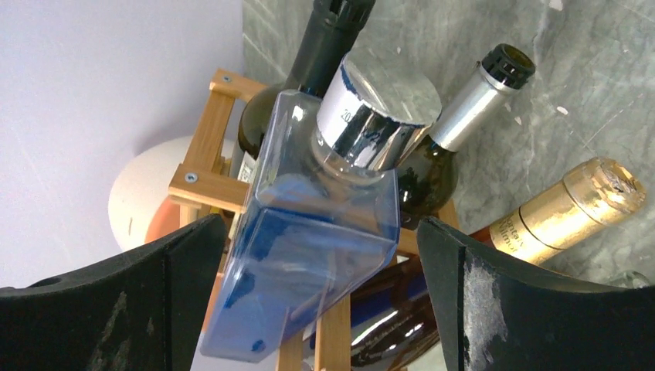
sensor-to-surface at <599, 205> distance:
13.9 centimetres.
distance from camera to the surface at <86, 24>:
36.8 centimetres.
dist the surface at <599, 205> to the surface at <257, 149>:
18.9 centimetres.
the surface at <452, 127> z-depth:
22.0 centimetres.
